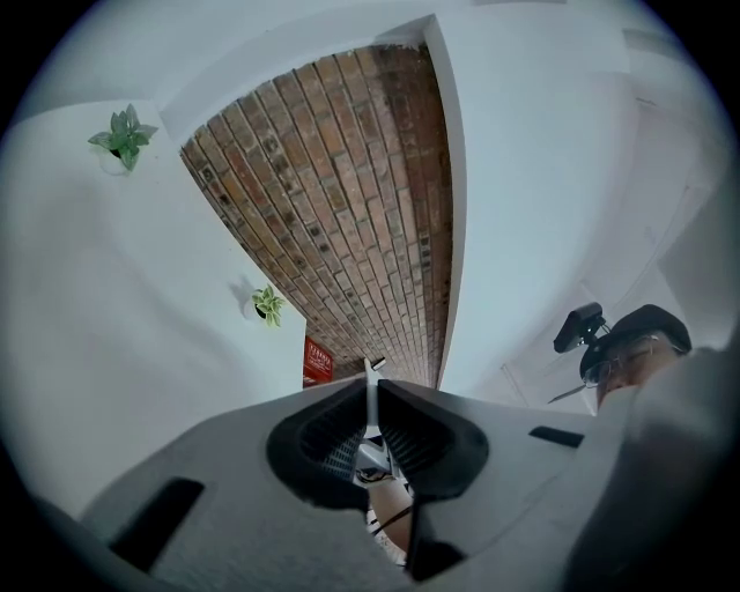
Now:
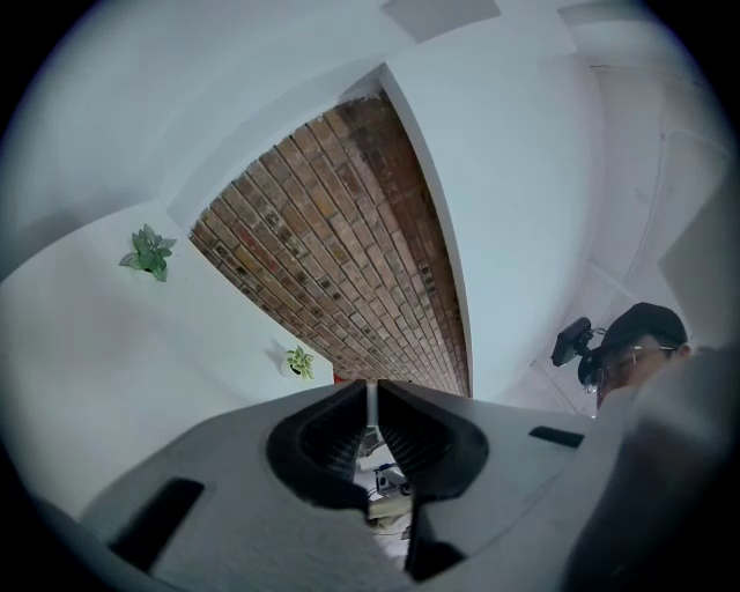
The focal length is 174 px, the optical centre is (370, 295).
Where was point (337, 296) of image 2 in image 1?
[324, 248]
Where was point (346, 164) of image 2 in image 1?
[366, 103]
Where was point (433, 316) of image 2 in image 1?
[421, 293]
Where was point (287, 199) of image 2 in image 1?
[292, 126]
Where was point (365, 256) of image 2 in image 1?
[365, 208]
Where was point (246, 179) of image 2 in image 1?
[253, 99]
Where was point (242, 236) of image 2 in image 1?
[233, 160]
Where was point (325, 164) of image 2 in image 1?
[343, 98]
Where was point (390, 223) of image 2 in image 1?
[399, 178]
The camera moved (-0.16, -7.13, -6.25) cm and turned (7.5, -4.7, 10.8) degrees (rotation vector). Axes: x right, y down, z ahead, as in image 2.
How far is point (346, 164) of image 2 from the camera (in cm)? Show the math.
Match in image 1: (366, 103)
Lens distortion: too large to triangulate
Depth by eye ≈ 48.4 cm
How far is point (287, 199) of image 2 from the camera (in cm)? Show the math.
Match in image 1: (292, 126)
Lens distortion: too large to triangulate
Depth by eye ≈ 49.6 cm
